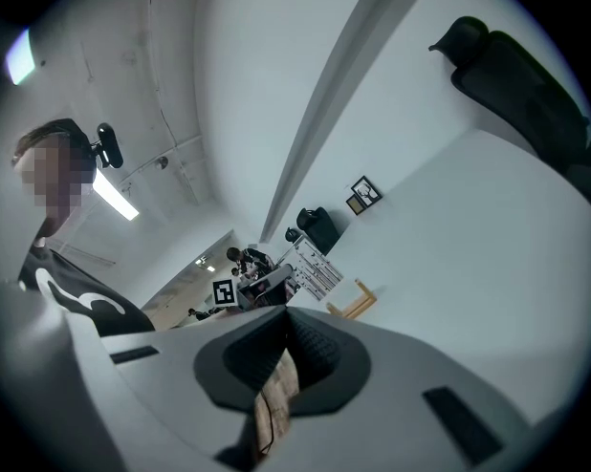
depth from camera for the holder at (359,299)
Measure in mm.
Around 309mm
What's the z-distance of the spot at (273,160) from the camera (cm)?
Around 116.2cm
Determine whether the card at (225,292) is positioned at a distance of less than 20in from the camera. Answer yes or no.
Yes
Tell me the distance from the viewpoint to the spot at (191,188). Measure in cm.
Around 233.5cm
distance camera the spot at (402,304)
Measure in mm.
Around 212mm
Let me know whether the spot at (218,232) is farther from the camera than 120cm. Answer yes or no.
Yes
